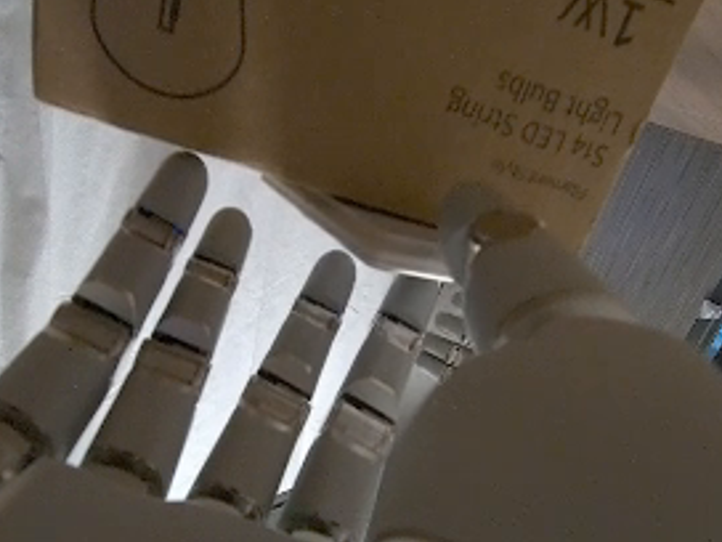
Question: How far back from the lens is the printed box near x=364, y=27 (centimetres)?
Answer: I'd estimate 15 centimetres.

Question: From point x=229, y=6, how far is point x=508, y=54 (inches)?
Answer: Looks like 3 inches.

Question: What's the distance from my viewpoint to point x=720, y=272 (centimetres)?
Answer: 183 centimetres, roughly.

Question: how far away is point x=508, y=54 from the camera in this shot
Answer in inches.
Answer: 6 inches, roughly.

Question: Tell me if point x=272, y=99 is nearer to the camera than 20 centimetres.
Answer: yes

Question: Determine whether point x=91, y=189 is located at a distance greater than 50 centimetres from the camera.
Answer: yes

